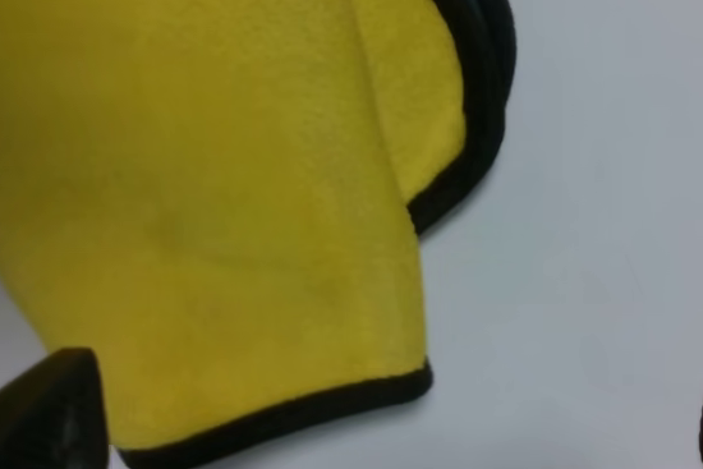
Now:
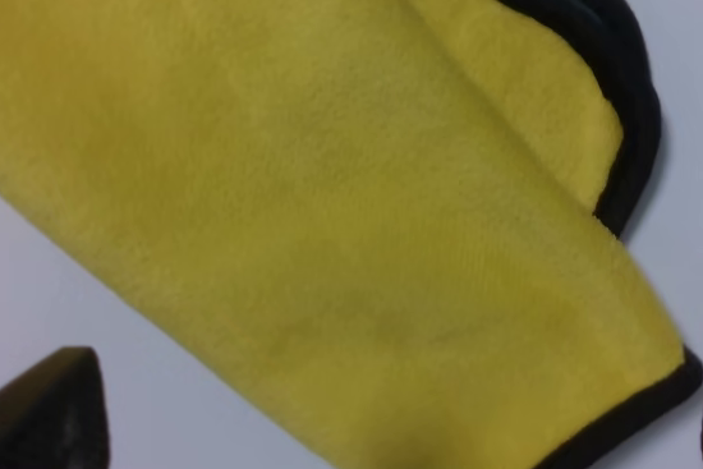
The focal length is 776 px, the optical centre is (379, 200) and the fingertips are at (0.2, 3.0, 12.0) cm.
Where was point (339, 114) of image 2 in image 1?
out of view
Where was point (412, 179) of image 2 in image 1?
[261, 95]
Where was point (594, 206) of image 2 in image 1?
[410, 200]
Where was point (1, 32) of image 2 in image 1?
out of view
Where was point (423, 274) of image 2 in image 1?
[231, 191]
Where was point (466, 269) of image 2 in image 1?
[274, 205]
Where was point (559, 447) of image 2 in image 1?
[282, 403]
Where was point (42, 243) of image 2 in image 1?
out of view
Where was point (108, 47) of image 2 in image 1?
out of view
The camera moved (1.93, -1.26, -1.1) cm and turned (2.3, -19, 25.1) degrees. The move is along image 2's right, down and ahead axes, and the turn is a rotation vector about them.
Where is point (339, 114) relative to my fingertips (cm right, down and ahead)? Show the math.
Match in image 1: out of view, so can't triangulate
Depth: about 21.3 cm
Right of the camera = (x - centre x) * depth / focal length = (339 - 379) * 21.3 / 776 = -1.1 cm
Down from the camera = (y - centre y) * depth / focal length = (114 - 200) * 21.3 / 776 = -2.4 cm
From the fingertips = (right, down, depth) - fingertips = (-1.1, -2.4, 21.3) - (0.2, 3.0, 12.0) = (-1.3, -5.4, 9.3) cm
Is that point where the fingertips would close? no
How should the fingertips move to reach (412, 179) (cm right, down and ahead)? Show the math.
Match in image 1: (261, 95)
Lens distortion: small
With the camera's turn undone = (261, 95) rotated by (-2.3, 19, -25.1) degrees = (486, 130)
Parallax in x = 486 - 412 = 74 px
Pixels from centre = 486 - 379 = 107 px
Depth = (focal length * move right - pixels from centre * move ahead) / parallax = (776 * 1.93 - 107 * (-1.1)) / 74 = (1497.68 - (-117.7)) / 74 = 1615.38 / 74 = 21.8 cm
Right of the camera = (x - centre x) * depth / focal length = (412 - 379) * 21.8 / 776 = 0.9 cm
Down from the camera = (y - centre y) * depth / focal length = (179 - 200) * 21.8 / 776 = -0.6 cm
From the fingertips = (right, down, depth) - fingertips = (0.9, -0.6, 21.8) - (0.2, 3.0, 12.0) = (0.7, -3.6, 9.8) cm
Is that point where the fingertips would close? no
